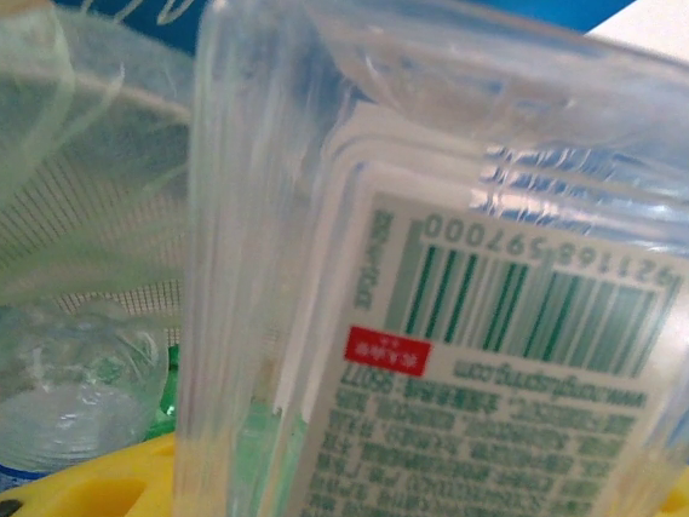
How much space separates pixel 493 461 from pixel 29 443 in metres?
0.17

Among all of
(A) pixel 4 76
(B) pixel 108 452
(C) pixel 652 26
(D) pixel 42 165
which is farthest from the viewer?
(C) pixel 652 26

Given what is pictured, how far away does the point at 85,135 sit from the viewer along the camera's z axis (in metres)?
0.14

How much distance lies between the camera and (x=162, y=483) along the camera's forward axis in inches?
2.68

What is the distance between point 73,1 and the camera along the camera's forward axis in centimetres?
20.4

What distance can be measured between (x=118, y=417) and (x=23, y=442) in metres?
0.03

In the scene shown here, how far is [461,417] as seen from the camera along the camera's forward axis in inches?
2.25

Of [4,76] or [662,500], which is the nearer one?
[662,500]

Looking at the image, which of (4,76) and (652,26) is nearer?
(4,76)

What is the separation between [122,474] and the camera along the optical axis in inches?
2.83

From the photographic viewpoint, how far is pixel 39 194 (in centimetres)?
15.7

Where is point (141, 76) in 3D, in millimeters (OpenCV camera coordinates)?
(-60, -54, 143)

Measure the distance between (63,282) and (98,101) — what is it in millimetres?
105

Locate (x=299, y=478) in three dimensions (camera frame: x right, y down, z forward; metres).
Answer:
(-0.006, 0.029, 0.061)

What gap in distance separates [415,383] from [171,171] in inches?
5.58

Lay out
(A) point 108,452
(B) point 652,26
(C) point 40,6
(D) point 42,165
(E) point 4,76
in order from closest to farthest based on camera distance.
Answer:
(E) point 4,76 → (D) point 42,165 → (A) point 108,452 → (C) point 40,6 → (B) point 652,26

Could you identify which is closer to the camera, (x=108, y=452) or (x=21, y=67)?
(x=21, y=67)

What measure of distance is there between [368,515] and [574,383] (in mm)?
31

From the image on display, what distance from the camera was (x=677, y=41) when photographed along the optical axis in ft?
0.98

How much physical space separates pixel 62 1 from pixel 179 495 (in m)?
0.22

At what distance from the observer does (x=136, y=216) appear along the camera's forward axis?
0.19m

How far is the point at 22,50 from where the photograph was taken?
118mm

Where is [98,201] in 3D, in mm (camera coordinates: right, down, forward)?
(-88, -20, 173)
